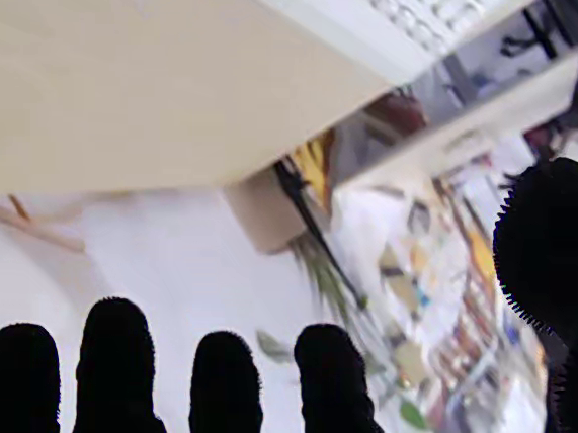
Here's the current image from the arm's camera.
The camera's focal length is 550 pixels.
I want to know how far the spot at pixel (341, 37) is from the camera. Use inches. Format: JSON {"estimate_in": 21.6}
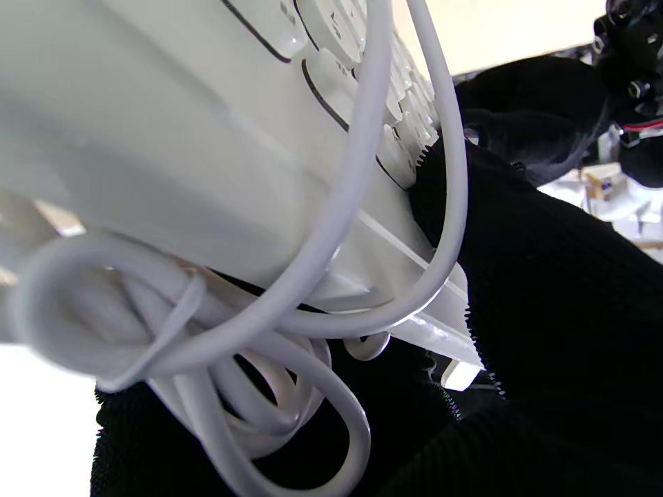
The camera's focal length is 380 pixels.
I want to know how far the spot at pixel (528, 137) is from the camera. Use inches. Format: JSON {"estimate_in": 6.8}
